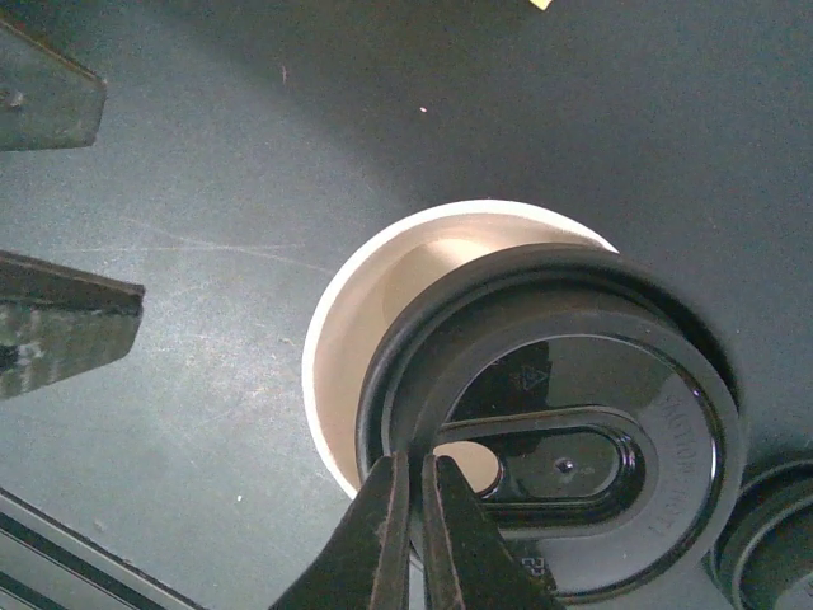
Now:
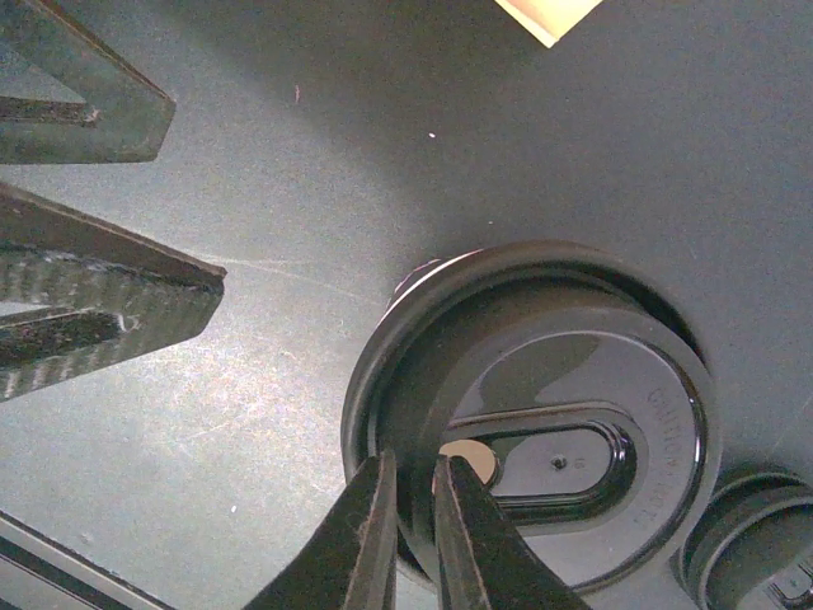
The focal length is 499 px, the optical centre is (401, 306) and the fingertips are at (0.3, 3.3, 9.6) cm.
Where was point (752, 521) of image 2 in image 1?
[786, 515]
